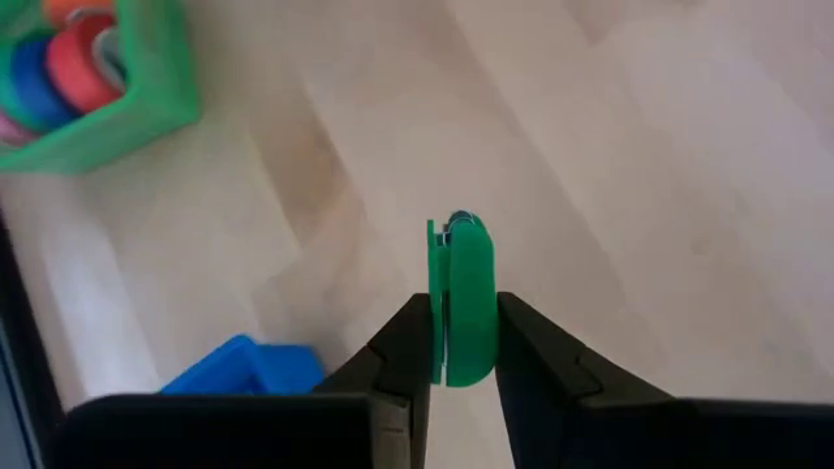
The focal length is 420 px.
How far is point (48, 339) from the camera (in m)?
0.317
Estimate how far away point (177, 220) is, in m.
0.279
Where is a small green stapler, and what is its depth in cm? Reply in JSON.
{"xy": [460, 293], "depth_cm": 10.0}
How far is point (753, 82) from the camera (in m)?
0.176
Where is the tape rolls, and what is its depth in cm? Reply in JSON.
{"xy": [64, 72], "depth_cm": 23.1}
